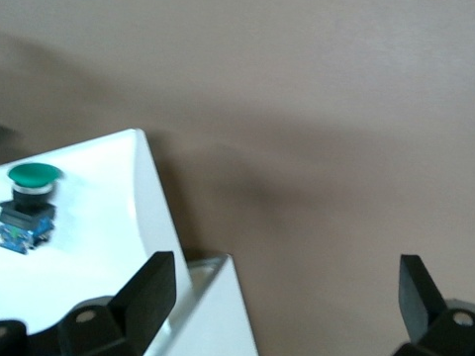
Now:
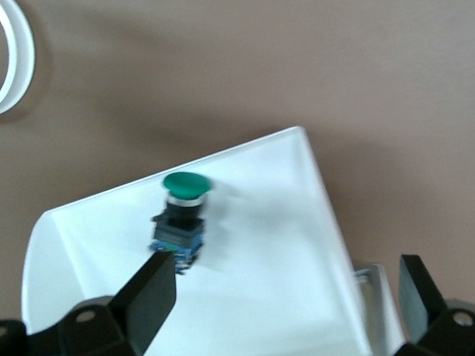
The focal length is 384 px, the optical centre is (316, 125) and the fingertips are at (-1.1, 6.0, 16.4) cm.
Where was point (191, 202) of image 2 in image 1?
[37, 190]
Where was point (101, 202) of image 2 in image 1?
out of view
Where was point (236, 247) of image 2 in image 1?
[82, 232]
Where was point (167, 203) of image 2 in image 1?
[13, 190]
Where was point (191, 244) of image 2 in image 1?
[36, 228]
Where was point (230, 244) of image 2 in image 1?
[75, 228]
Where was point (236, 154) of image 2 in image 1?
[83, 150]
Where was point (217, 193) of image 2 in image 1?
[67, 182]
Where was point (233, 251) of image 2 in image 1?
[79, 235]
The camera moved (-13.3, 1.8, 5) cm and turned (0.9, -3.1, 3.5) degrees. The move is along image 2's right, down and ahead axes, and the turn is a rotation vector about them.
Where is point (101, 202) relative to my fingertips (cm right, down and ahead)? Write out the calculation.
In image 1: out of view, so can't triangulate
Depth by eye ≈ 34.7 cm
Right of the camera ≈ -19.6 cm
Down from the camera ≈ 7.0 cm
From the fingertips = (right, down, depth) - fingertips = (-19.6, 7.0, 34.7) - (-1.1, 6.0, 16.4) = (-18.5, 1.0, 18.3) cm
Between the fingers? no
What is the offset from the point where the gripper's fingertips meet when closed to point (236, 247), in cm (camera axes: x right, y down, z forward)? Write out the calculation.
In image 1: (82, 232)
Lens distortion: small
Without the rotation = (82, 232) rotated by (-0.9, 3.1, -3.5) degrees = (115, 248)
Parallax in x = 115 - 236 = -121 px
Pixels from centre = 115 - 316 = -201 px
Depth = (focal length · move right - pixels from centre · move ahead) / parallax = (384 · (-13.3) - (-201) · 5) / (-121) = (-5107.2 - (-1005)) / (-121) = -4102.2 / (-121) = 33.9 cm
Right of the camera = (x - centre x) · depth / focal length = (236 - 316) · 33.9 / 384 = -7.1 cm
Down from the camera = (y - centre y) · depth / focal length = (247 - 125) · 33.9 / 384 = 10.8 cm
From the fingertips = (right, down, depth) - fingertips = (-7.1, 10.8, 33.9) - (-1.1, 6.0, 16.4) = (-6.0, 4.8, 17.5) cm
Between the fingers? no
